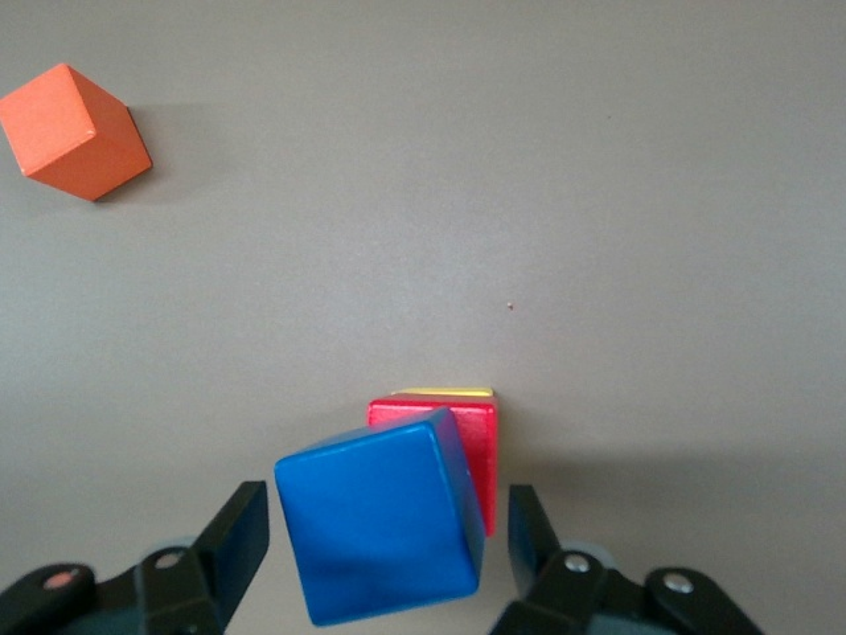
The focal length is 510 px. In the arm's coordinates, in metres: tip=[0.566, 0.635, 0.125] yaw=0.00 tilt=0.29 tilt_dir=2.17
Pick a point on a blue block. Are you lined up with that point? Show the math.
Blue block: at (380, 503)
Going straight down, the gripper lands at: (392, 505)
Error right in the picture ≈ 0.003 m
Error up in the picture ≈ 0.007 m
Picture right, in the arm's axes = (cos(yaw), sin(yaw)) = (cos(0.00), sin(0.00)) = (1.000, 0.000)
Picture up, in the arm's axes = (-sin(yaw), cos(yaw)) = (0.000, 1.000)
Move = error right · picture right + error up · picture up = 0.003 · (1.000, 0.000) + 0.007 · (0.000, 1.000) = (0.003, 0.007) m
Goal = tip + move = (0.566, 0.635) + (0.003, 0.007) = (0.569, 0.642) m
Distance to move = √(0.003² + 0.007²) = 0.008 m
Lined up (within 0.02 m)? 0.008 < 0.02, so yes
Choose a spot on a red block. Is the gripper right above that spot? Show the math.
Red block: at (473, 413)
Going straight down, the gripper lands at: (392, 505)
Error right in the picture ≈ 0.025 m
Error up in the picture ≈ 0.028 m
Picture right, in the arm's axes = (cos(yaw), sin(yaw)) = (cos(0.00), sin(0.00)) = (1.000, 0.000)
Picture up, in the arm's axes = (-sin(yaw), cos(yaw)) = (0.000, 1.000)
Move = error right · picture right + error up · picture up = 0.025 · (1.000, 0.000) + 0.028 · (0.000, 1.000) = (0.025, 0.028) m
Goal = tip + move = (0.566, 0.635) + (0.025, 0.028) = (0.591, 0.663) m
Distance to move = √(0.025² + 0.028²) = 0.038 m
Lined up (within 0.02 m)? 0.038 ≥ 0.02, so no
